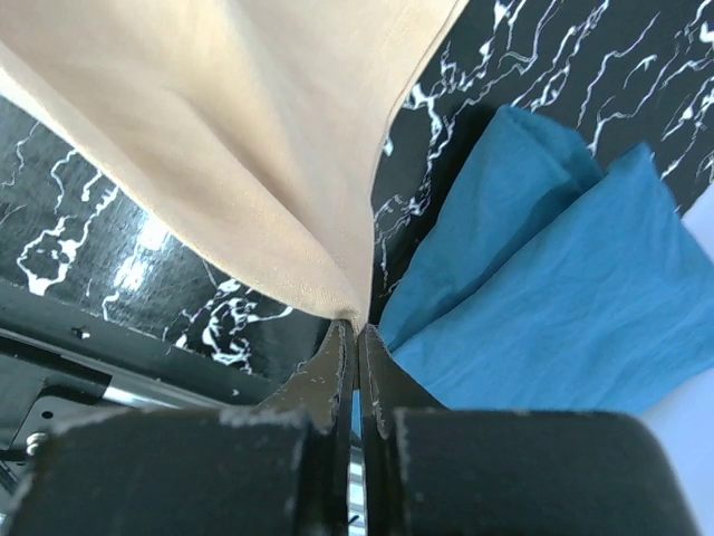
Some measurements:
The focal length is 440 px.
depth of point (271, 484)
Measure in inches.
1.2 in
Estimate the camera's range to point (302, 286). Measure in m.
0.144 m
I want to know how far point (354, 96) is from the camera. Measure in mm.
234 mm
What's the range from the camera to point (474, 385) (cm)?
27.3 cm
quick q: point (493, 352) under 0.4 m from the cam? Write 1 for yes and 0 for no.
1
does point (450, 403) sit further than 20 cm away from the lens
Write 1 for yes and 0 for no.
1
